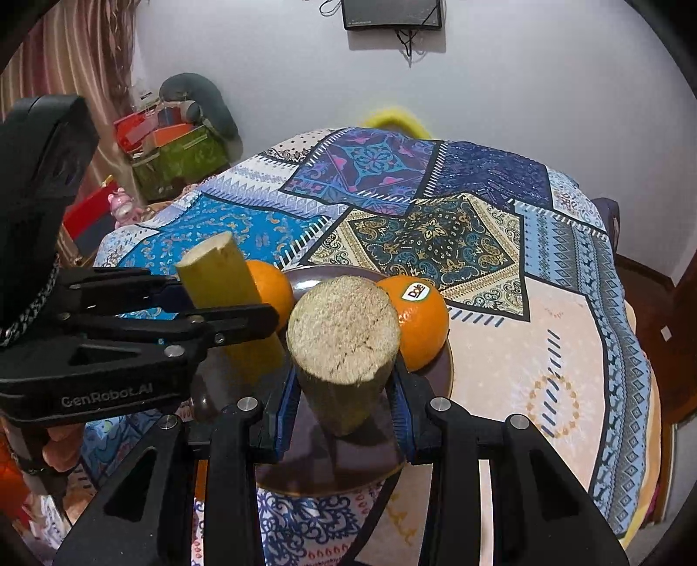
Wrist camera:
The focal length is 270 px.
The camera is separated from the spot at column 254, row 405 by 73 mm.
Of the two, the spot at column 265, row 417 and the spot at column 115, row 225, the farther is the spot at column 115, row 225.
Relative to the camera, the spot at column 186, row 261 sits at a depth of 113 mm.
